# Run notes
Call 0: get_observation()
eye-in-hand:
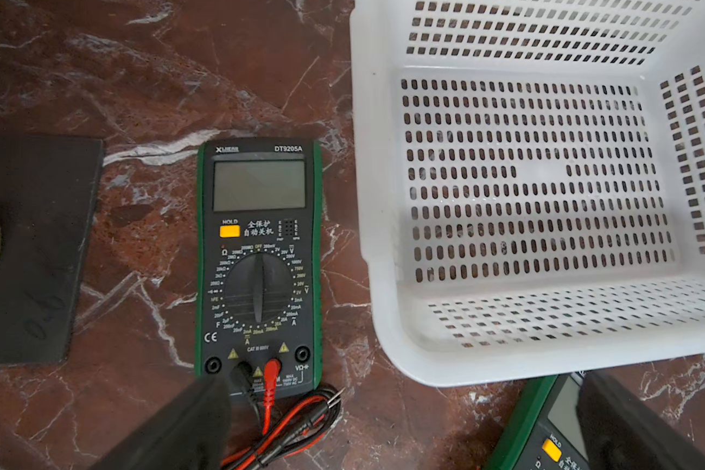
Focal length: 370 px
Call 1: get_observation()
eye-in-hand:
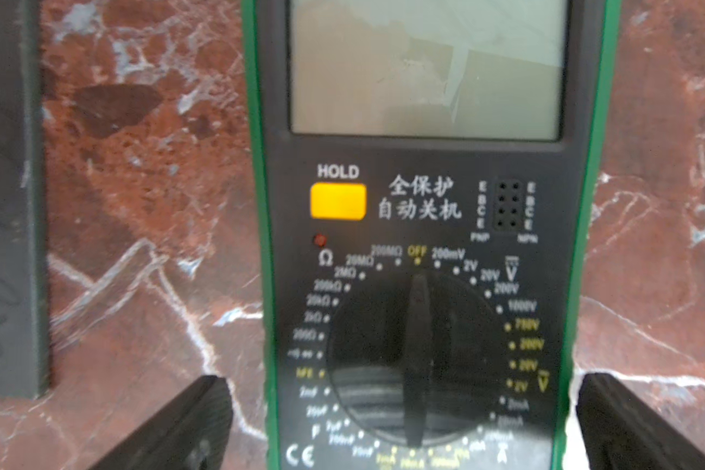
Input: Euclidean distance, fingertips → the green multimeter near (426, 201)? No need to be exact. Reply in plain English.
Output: Distance from the fingertips to the green multimeter near (426, 201): 49 mm.
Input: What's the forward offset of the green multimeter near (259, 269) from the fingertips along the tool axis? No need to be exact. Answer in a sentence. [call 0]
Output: The forward distance from the fingertips along the approach axis to the green multimeter near (259, 269) is 136 mm.
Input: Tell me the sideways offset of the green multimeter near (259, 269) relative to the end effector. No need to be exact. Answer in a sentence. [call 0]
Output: To line the gripper up with the green multimeter near (259, 269), it needs to move 98 mm left.
